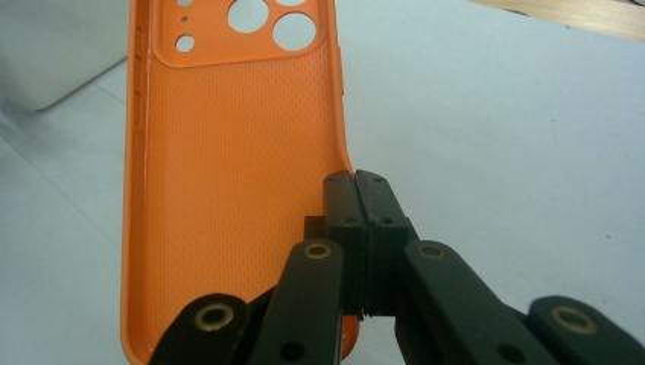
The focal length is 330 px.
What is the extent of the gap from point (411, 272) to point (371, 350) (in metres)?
0.139

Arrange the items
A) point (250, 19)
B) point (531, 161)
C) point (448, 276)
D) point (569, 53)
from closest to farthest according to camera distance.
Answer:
point (448, 276), point (531, 161), point (569, 53), point (250, 19)

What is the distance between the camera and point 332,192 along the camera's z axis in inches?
3.82

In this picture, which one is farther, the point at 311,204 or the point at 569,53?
the point at 569,53

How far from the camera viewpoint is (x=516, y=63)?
29.2cm

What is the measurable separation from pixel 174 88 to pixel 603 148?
28.7 centimetres

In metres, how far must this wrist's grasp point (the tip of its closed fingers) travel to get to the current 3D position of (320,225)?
0.022

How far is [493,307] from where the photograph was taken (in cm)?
5.5

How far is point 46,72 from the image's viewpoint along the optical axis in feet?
0.999

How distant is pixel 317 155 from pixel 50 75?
31.4cm

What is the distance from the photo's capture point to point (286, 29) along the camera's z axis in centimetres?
35.4

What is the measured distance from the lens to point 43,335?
208 mm

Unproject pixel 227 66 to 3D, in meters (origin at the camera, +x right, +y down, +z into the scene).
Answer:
(-0.047, -0.057, 0.162)

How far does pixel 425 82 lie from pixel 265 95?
0.604ft

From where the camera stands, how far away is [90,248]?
237mm

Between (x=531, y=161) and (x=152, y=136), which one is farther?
(x=531, y=161)

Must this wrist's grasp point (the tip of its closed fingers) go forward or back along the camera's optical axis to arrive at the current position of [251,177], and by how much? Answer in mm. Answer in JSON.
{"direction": "forward", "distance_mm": 35}

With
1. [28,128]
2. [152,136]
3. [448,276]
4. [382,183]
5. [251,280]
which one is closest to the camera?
[448,276]

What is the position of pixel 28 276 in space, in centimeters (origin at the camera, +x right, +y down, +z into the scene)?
(-20.7, 6.6, 23.1)

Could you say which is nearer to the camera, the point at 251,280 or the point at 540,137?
the point at 251,280

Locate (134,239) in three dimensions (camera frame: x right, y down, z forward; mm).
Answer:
(-78, 24, 137)

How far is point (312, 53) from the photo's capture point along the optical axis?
0.158 m

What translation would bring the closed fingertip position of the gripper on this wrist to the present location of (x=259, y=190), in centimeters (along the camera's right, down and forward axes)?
(-3.6, -0.3, 3.2)

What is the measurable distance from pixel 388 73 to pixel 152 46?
0.202m

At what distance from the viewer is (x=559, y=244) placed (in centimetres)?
20.4

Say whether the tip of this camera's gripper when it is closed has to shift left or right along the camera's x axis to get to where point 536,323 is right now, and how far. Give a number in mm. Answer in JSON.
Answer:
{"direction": "right", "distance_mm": 27}

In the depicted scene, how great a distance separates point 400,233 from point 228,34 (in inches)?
5.47
